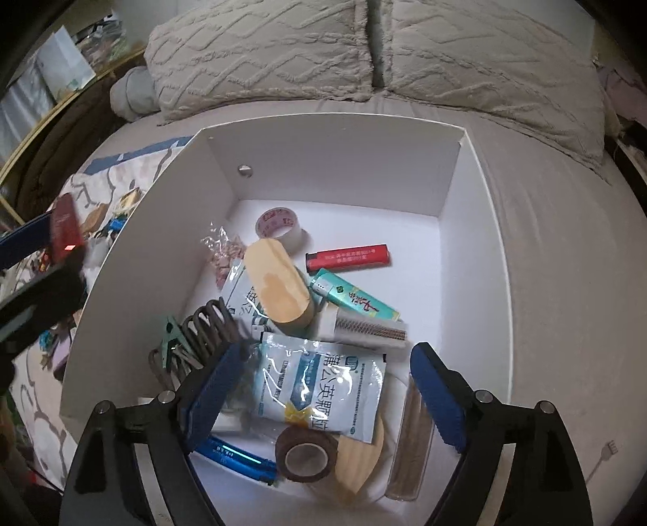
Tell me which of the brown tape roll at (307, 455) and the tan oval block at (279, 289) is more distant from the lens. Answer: tan oval block
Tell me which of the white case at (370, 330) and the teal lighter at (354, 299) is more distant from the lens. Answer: teal lighter
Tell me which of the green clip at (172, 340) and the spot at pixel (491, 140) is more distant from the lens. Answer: spot at pixel (491, 140)
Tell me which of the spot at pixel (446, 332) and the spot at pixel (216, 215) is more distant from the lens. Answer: spot at pixel (216, 215)
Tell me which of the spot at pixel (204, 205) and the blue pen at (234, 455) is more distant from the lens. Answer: spot at pixel (204, 205)
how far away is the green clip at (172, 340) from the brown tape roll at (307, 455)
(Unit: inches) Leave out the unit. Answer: 5.2
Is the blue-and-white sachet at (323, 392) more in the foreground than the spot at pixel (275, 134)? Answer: yes
